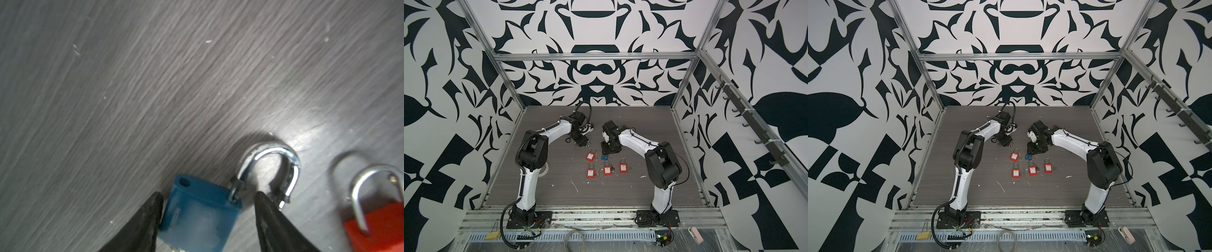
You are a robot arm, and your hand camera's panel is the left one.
whats the distance to the open blue padlock near (196, 215) from the gripper fingers
roughly 13 mm
